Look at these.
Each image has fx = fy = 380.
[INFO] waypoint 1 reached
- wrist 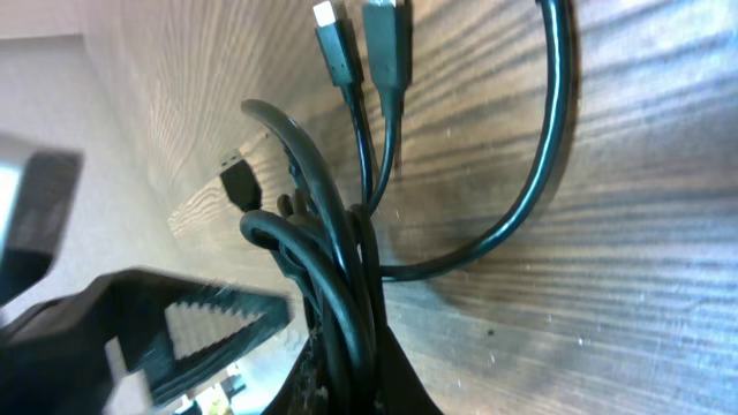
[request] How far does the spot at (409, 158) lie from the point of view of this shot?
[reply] 5.6 in
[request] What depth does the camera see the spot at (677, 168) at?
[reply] 3.1 in
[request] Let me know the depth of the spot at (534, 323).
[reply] 5.0 in
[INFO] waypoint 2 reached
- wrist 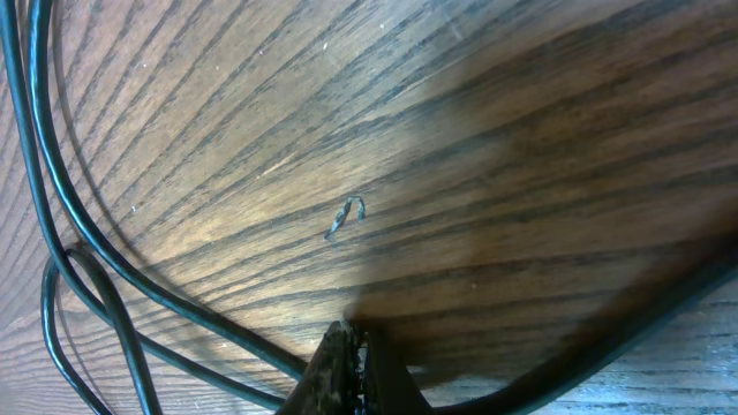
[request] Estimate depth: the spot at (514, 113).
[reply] 2.5 in
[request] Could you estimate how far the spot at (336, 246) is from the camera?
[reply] 3.6 in
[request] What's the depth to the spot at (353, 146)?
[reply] 3.2 in
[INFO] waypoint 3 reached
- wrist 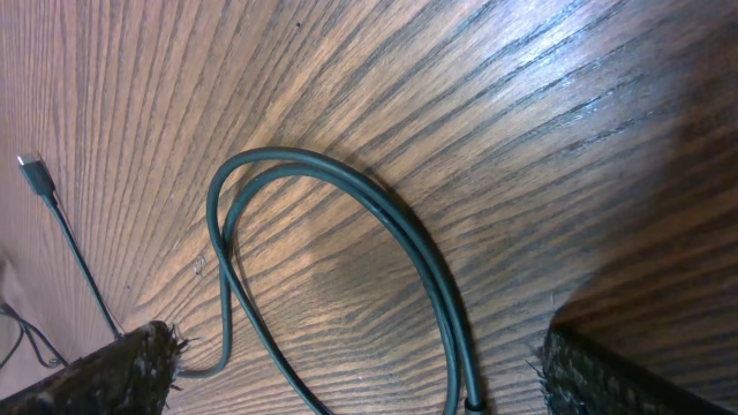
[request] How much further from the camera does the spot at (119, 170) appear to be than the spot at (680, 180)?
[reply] 5.3 in
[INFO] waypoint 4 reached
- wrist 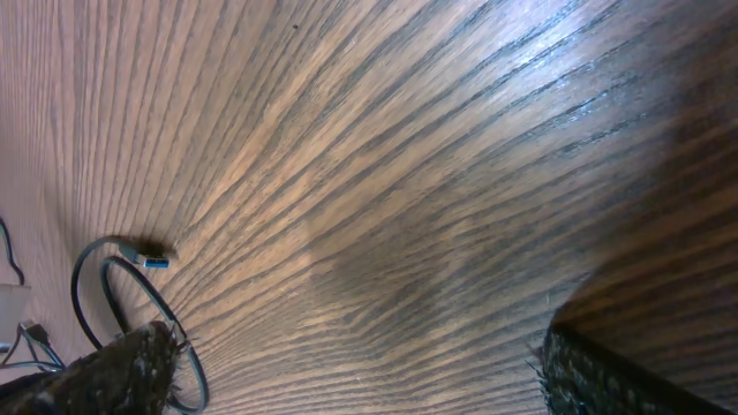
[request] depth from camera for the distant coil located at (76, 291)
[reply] 13.6 in
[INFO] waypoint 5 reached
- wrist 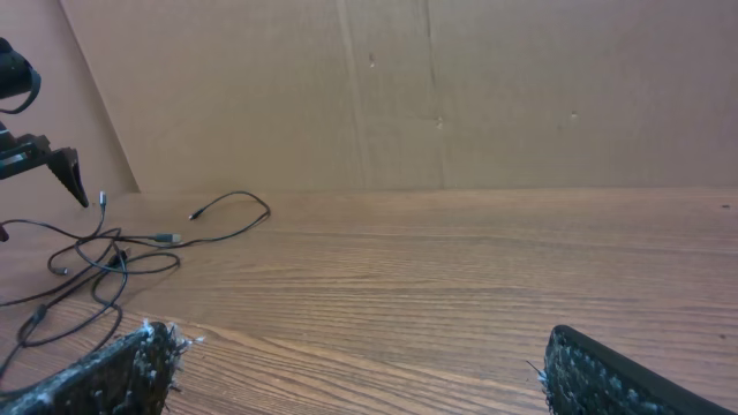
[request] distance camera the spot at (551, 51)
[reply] 19.9 in
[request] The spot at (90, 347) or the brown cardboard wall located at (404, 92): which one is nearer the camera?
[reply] The spot at (90, 347)
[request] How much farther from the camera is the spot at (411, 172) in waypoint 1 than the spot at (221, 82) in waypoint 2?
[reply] 2.1 in
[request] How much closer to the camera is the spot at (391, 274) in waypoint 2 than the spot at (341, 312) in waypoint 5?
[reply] 12.4 in
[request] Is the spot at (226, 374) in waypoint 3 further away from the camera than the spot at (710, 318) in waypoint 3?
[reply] Yep
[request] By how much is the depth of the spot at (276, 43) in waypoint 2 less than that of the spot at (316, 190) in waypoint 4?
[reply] 1.7 in
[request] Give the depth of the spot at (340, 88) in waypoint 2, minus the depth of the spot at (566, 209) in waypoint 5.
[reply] -17.0 in
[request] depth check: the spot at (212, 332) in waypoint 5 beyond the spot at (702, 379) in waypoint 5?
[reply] Yep
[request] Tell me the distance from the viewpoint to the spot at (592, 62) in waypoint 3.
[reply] 2.8 in
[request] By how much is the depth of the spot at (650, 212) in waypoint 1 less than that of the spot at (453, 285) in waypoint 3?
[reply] 0.8 in
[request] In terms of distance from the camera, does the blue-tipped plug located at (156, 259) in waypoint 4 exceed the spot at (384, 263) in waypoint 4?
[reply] Yep
